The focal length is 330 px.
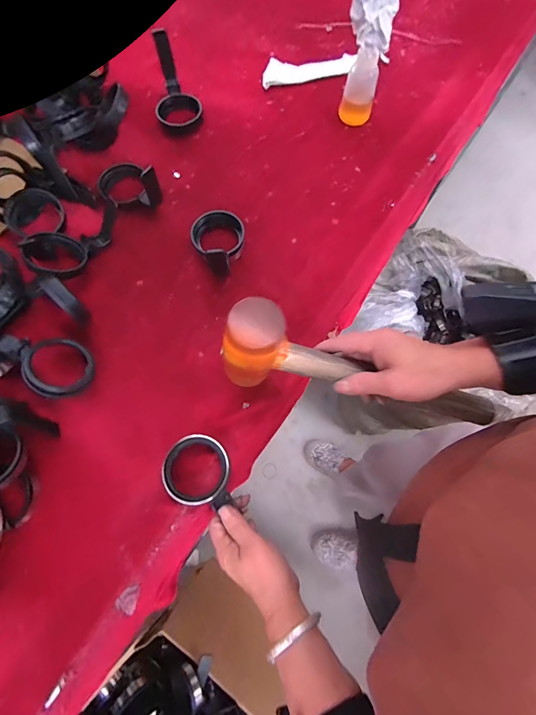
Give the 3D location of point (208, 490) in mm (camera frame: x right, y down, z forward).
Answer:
(-67, 150, 376)

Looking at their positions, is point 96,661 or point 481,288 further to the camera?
point 96,661

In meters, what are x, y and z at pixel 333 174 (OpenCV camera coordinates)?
(0.100, -0.282, 0.512)

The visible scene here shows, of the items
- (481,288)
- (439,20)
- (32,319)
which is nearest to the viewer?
(481,288)

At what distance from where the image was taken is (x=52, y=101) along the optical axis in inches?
20.58

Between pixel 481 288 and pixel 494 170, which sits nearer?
pixel 481 288

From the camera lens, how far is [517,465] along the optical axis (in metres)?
0.219

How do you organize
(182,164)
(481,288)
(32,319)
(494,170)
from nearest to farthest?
(481,288) → (32,319) → (182,164) → (494,170)

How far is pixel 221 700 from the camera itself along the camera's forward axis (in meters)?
0.579

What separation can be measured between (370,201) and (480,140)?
4.683 feet

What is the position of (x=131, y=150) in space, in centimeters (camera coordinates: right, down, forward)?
(-21.5, -32.7, 52.3)

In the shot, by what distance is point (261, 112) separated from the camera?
0.552 m

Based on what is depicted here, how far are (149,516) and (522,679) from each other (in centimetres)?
32.9

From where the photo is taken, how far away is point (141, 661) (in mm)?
633

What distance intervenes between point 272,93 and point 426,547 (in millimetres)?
683

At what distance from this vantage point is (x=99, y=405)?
400mm

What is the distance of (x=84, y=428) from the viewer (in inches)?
15.38

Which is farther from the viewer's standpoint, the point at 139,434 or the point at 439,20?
the point at 439,20

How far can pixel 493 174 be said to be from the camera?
148.9cm

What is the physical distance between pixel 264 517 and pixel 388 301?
0.718 metres

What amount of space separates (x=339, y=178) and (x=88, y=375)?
455 millimetres

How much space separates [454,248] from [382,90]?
380mm

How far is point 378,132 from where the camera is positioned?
0.538 metres
